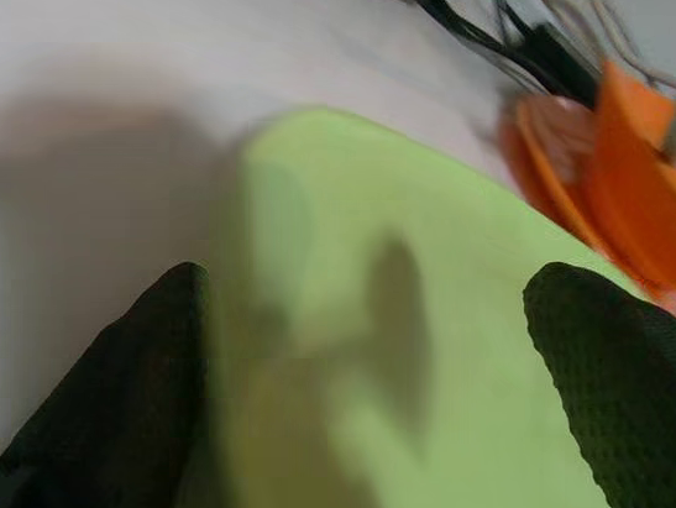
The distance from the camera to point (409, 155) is 18.5 centimeters.
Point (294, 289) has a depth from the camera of 11.9 centimeters.
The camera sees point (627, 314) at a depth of 7.6 centimeters.
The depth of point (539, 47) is 42.6 centimeters.
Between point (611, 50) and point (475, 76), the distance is 19.5 centimeters.
